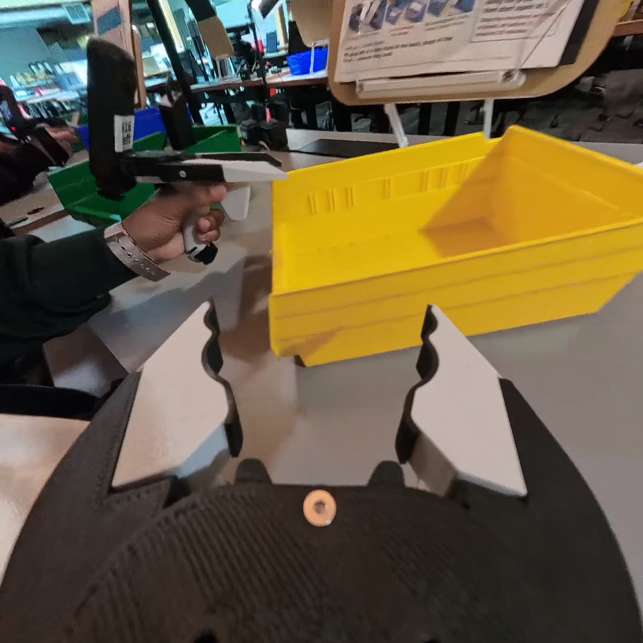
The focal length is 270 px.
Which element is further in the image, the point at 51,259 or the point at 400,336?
the point at 51,259

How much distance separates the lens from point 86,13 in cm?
434.5

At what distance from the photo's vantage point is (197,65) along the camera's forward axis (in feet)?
12.938

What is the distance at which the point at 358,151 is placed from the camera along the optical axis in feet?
2.077

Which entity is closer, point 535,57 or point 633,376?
point 633,376

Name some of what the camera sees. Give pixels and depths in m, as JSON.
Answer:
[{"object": "green bin", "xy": [79, 189], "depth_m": 0.507}]

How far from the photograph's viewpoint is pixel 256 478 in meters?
0.058

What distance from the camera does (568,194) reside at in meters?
0.242

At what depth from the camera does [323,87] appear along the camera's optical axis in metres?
1.923

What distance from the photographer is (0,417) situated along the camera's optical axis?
22.9cm

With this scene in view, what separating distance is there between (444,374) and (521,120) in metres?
3.801

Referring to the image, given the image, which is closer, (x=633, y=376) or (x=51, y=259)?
(x=633, y=376)

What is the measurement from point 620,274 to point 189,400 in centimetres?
28.5

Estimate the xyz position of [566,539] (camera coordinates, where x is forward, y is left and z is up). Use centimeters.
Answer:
(4.9, -4.5, -4.0)

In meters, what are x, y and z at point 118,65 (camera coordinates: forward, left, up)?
(0.229, 0.173, 0.218)

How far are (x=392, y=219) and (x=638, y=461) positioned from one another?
0.304m

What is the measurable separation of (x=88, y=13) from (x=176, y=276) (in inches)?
273.06

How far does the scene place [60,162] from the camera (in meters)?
0.831
